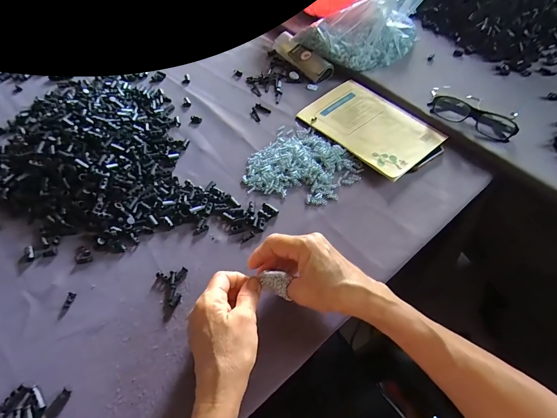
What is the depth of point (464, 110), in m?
0.467
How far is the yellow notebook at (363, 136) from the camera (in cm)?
49.7
